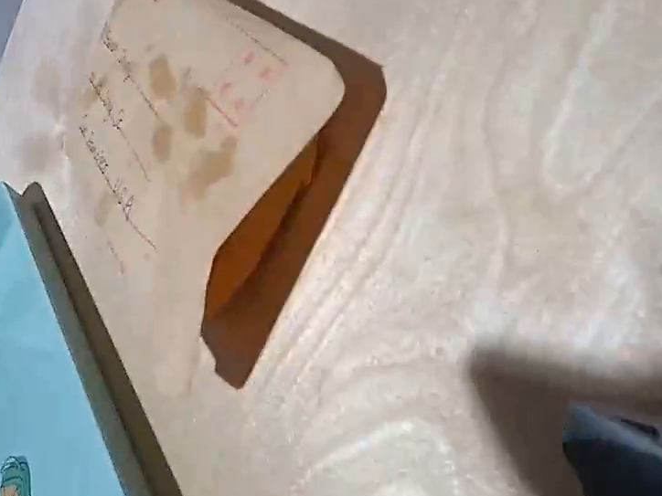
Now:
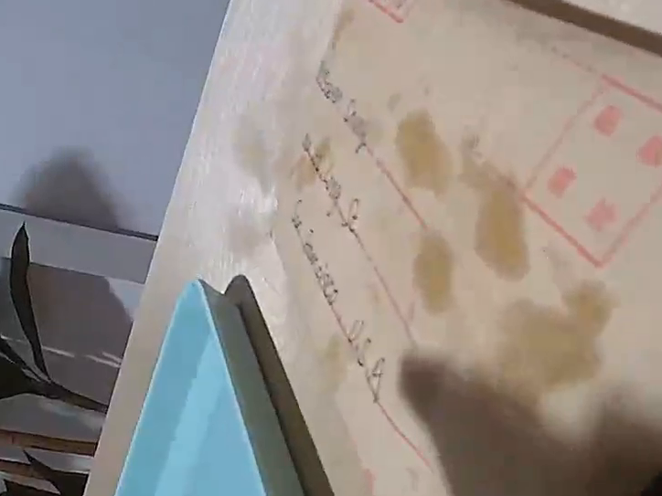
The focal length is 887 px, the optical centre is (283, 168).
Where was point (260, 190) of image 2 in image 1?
[53, 118]
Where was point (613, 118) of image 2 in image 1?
[251, 57]
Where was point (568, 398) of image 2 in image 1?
[216, 187]
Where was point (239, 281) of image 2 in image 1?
[32, 186]
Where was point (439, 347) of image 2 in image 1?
[162, 179]
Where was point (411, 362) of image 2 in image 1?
[147, 191]
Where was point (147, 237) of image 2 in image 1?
out of view
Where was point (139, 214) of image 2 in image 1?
out of view
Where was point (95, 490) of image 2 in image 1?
out of view
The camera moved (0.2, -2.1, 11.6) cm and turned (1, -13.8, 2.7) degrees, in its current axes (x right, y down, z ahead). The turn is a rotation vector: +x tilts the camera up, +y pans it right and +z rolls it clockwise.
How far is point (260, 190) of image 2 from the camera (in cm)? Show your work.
Same point in image 1: (53, 118)
Lens distortion: small
Without the rotation = (53, 118) rotated by (-1, 13.8, -2.7) degrees = (270, 141)
Disparity in y = 141 − 190 = -49 px
Pixels from centre = 141 − 168 = -27 px
Depth = (focal length × move down − pixels from centre × move ahead) ÷ disparity = (887 × (-2.1) − (-27) × 11.6) ÷ (-49) = (-1862.7 − (-313.2)) ÷ (-49) = -1549.5 ÷ (-49) = 31.6 cm
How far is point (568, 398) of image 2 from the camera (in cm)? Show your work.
Same point in image 1: (216, 187)
Lens distortion: small
Without the rotation = (216, 187) rotated by (-1, 13.8, -2.7) degrees = (432, 201)
Disparity in y = 201 − 398 = -197 px
Pixels from centre = 201 − 168 = 33 px
Depth = (focal length × move down − pixels from centre × move ahead) ÷ disparity = (887 × (-2.1) − 33 × 11.6) ÷ (-197) = (-1862.7 − 382.8) ÷ (-197) = -2245.5 ÷ (-197) = 11.4 cm
